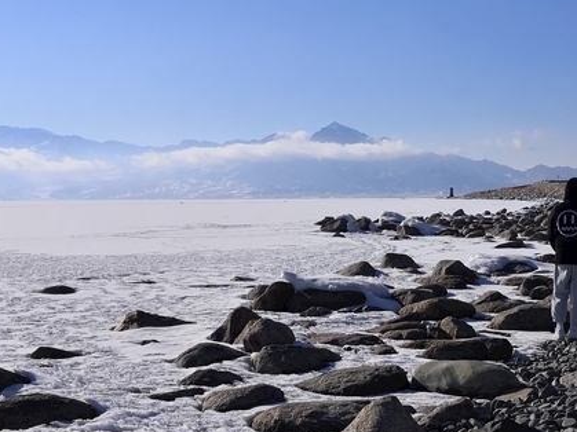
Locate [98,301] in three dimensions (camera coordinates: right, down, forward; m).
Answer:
(-3.64, 1.69, 16.73)

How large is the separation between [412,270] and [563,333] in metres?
9.60

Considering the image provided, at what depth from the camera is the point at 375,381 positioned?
9.27 metres

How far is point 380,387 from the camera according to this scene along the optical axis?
364 inches

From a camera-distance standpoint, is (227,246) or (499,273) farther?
(227,246)

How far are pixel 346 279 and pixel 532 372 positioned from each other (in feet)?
22.1

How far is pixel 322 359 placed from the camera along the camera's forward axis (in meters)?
11.0

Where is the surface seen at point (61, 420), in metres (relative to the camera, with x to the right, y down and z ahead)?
(-2.22, 2.03, 8.55)

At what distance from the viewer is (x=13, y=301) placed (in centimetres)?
1676

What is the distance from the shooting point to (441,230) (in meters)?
36.2

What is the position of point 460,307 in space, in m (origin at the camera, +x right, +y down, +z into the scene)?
(3.06, 1.63, 14.37)

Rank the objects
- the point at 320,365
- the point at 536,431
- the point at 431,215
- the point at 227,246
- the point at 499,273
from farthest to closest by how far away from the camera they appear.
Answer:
the point at 431,215 > the point at 227,246 > the point at 499,273 > the point at 320,365 > the point at 536,431

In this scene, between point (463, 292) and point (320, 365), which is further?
point (463, 292)

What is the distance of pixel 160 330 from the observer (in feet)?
44.7

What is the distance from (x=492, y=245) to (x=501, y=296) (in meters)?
13.0

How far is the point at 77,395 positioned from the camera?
31.0ft

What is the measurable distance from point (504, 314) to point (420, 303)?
65.1 inches

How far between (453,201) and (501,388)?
201 feet

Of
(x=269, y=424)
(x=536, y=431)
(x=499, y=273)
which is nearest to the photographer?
(x=536, y=431)

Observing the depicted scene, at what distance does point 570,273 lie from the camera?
460 inches

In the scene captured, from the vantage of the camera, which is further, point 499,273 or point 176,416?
point 499,273

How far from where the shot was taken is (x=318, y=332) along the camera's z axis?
13.1 m

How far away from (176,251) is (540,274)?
1292 centimetres
